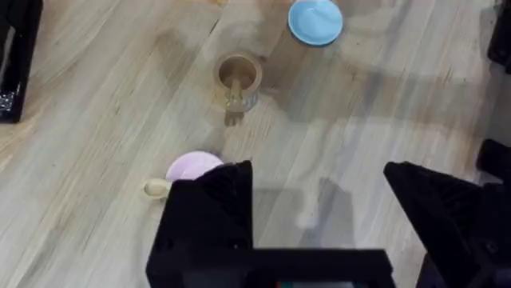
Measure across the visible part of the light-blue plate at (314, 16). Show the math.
Physical size ≈ 7.8 cm
Opposite edges: (288, 22), (342, 22)
Size in the image = 342 - 288 = 54 px
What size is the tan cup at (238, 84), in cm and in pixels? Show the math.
Physical size ≈ 7.5 cm
Opposite edges: (238, 52), (238, 112)
Size in the image = 112 - 52 = 60 px
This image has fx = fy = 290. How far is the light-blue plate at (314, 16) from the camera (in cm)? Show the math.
Depth = focal length · physical size / size in the image = 290 · 7.8 / 54 = 41.9 cm
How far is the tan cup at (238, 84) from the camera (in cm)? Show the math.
Depth = focal length · physical size / size in the image = 290 · 7.5 / 60 = 36.2 cm
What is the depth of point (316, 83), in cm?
40.5
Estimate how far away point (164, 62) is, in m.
0.40
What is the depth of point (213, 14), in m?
0.42
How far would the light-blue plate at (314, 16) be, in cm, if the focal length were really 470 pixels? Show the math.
Depth = focal length · physical size / size in the image = 470 · 7.8 / 54 = 67.9 cm
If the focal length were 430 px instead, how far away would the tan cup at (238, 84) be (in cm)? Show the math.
Depth = focal length · physical size / size in the image = 430 · 7.5 / 60 = 53.8 cm
